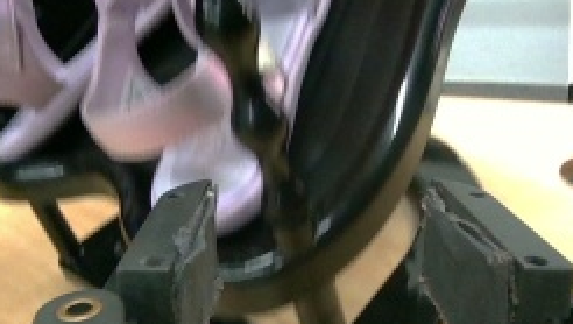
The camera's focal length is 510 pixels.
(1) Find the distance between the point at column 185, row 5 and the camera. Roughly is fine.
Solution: 230 millimeters
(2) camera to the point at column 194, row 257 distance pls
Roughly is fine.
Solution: 79 millimeters
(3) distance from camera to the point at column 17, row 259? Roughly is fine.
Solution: 404 millimeters
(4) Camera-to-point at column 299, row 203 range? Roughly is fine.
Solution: 149 millimeters
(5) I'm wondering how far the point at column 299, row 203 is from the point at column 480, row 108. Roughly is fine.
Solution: 323 millimeters
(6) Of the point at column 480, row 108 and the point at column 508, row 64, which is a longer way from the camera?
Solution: the point at column 508, row 64
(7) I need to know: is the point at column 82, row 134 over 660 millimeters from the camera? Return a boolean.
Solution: false
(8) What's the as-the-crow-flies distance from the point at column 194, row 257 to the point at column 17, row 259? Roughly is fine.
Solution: 390 millimeters
